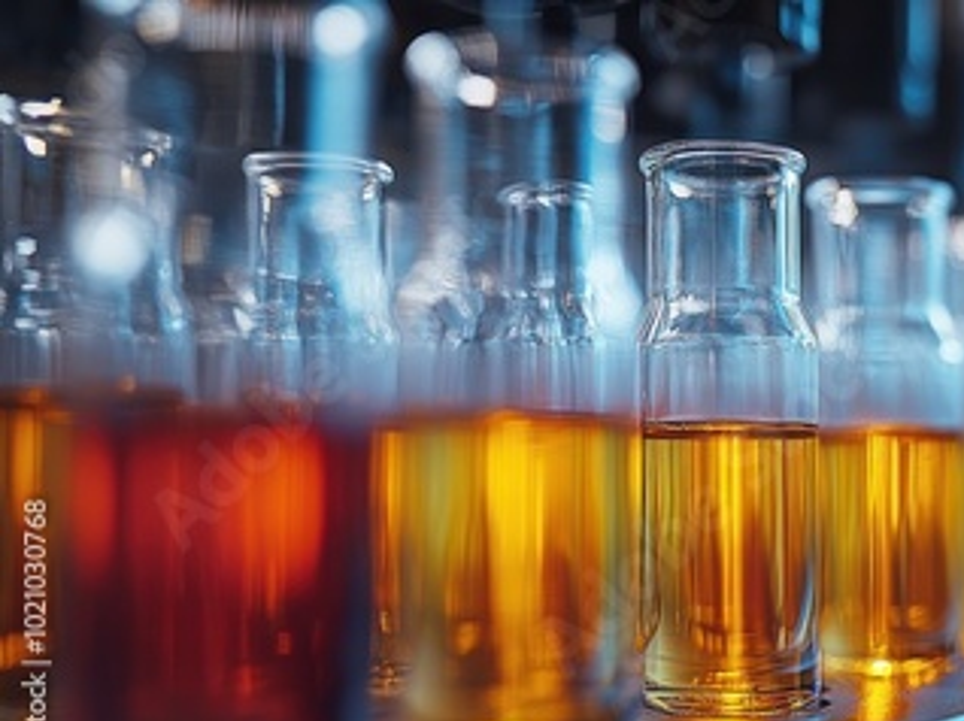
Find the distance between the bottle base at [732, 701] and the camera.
30.0 cm

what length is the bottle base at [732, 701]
2.0 cm

